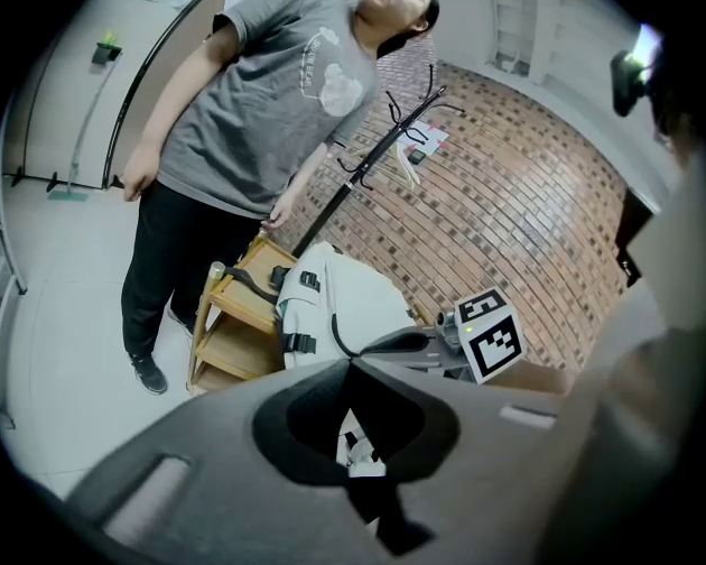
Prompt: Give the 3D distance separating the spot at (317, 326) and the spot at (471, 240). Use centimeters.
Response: The estimated distance from the spot at (471, 240) to the spot at (317, 326) is 87.9 cm.

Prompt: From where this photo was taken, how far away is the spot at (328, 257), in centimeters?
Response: The scene depth at the spot at (328, 257) is 41.1 cm.

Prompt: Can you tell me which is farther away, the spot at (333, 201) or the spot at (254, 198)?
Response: Of the spot at (333, 201) and the spot at (254, 198), the one sitting further away is the spot at (333, 201).

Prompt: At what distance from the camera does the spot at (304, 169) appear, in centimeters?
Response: The spot at (304, 169) is at a depth of 45.9 cm.

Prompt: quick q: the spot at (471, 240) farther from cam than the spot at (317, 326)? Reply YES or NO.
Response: YES.

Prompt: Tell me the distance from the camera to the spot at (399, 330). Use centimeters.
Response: From the look of it, the spot at (399, 330) is 25.1 cm from the camera.

